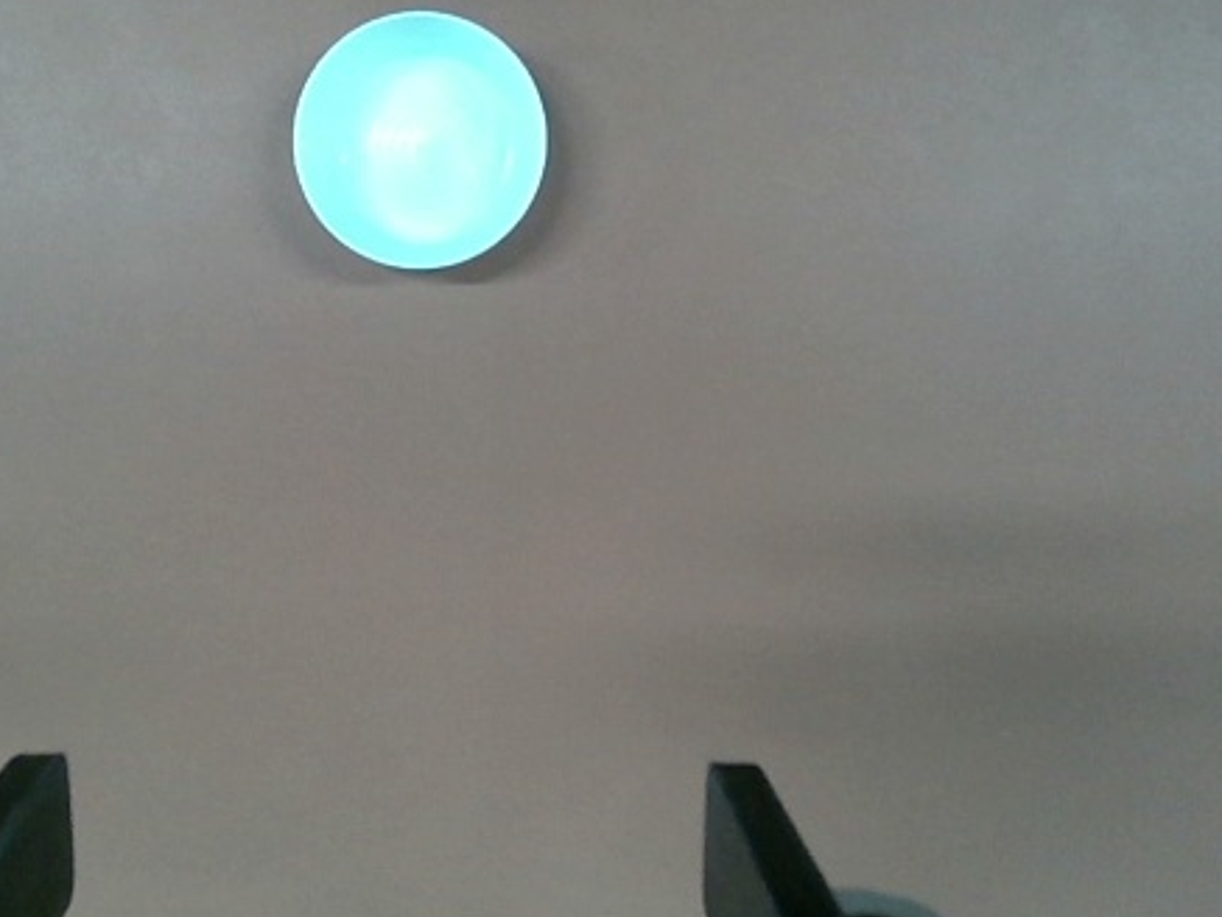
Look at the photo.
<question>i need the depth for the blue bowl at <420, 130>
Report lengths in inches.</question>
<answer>21.4 inches</answer>
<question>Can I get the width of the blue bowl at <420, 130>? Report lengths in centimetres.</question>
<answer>12.0 centimetres</answer>
